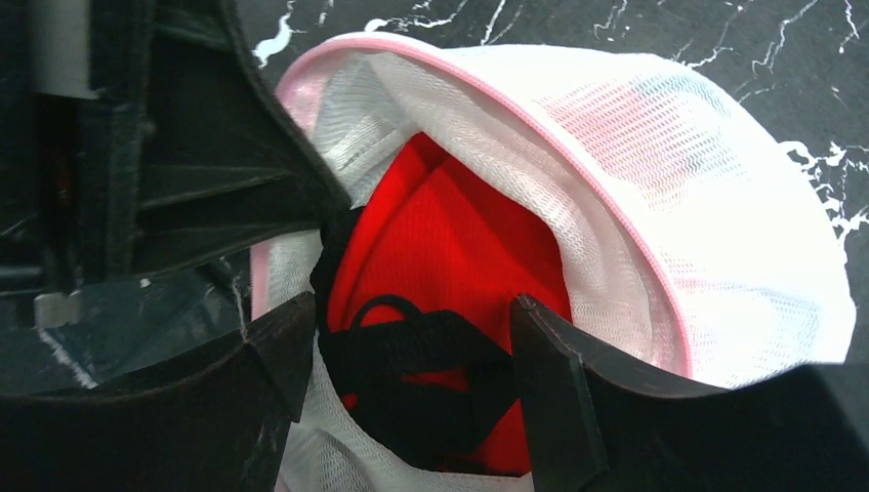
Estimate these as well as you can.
I need to move sideways to line up with the laundry bag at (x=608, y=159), and the move is six centimetres to the right.
From where the picture was taken, the laundry bag is about twelve centimetres away.
